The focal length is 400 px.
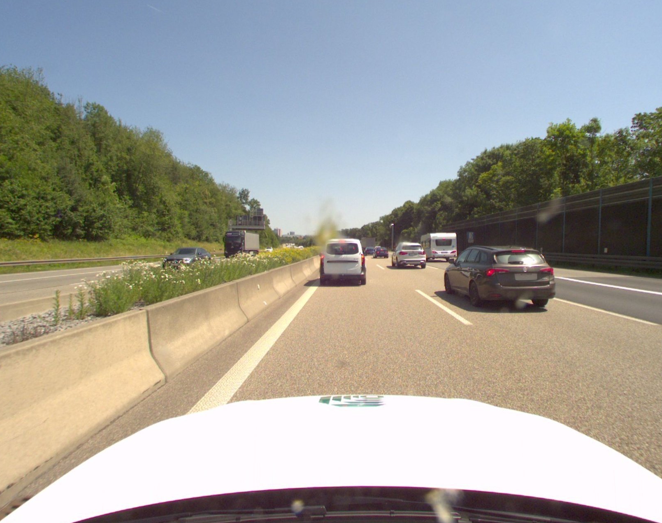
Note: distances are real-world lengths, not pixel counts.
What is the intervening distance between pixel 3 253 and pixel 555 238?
4138cm

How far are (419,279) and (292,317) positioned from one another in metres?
10.1

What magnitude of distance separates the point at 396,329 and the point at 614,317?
4.66m

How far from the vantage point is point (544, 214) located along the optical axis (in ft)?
101

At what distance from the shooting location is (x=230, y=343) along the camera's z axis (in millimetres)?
6368

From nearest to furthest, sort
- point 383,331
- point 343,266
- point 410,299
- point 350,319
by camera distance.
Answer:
point 383,331 → point 350,319 → point 410,299 → point 343,266

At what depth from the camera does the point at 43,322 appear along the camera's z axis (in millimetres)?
4623

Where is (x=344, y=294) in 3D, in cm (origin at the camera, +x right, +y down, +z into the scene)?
(44, 100, 1238)

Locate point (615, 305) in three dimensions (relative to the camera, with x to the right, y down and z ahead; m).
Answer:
(6.96, 1.05, 9.52)

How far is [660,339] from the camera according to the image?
6049 millimetres

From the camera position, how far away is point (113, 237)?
173 ft

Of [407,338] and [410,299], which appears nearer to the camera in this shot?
[407,338]

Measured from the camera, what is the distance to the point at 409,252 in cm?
2479

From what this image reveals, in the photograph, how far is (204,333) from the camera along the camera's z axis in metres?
6.03

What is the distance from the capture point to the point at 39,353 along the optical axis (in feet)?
10.1

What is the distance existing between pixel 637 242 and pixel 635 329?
17845mm

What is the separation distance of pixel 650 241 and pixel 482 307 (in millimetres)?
16798

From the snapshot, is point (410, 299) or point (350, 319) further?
point (410, 299)

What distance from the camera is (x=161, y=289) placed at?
642 cm

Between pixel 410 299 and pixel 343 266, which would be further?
pixel 343 266

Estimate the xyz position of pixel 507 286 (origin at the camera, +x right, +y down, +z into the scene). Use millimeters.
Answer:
(3778, 520, 8405)

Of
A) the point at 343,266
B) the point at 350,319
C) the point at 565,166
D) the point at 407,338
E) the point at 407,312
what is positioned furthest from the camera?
the point at 565,166

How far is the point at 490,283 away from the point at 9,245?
38.2m
